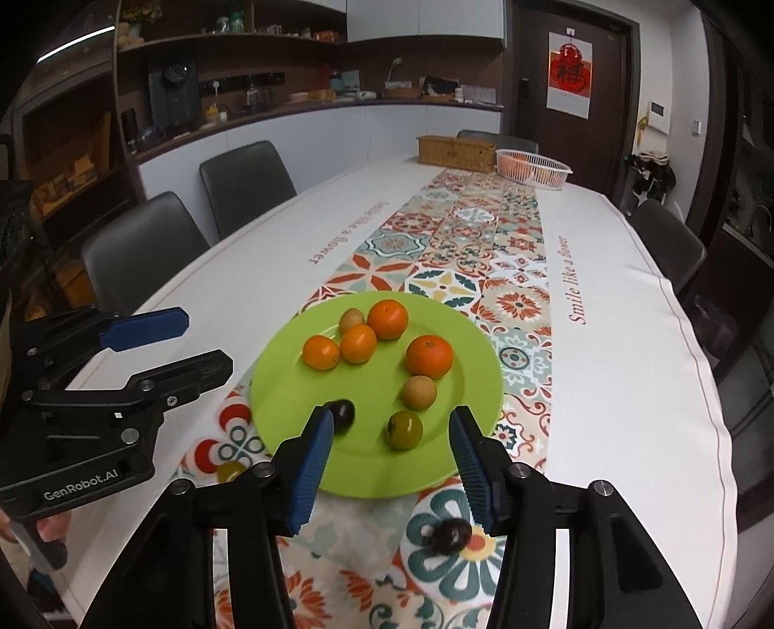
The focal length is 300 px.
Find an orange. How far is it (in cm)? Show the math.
Position in the image: (428, 354)
Endpoints: (406, 351), (453, 361)
Span in pixels = √((453 - 406)² + (361 - 351)²) = 48 px
Physical span ≈ 4.2 cm
Depth = focal length × physical span / span in pixels = 300 × 4.2 / 48 = 26.2 cm
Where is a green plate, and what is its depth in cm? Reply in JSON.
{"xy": [364, 468], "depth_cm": 19.9}
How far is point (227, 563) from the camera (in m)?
0.146
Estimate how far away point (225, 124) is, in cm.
81.0
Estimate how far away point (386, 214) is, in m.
0.562
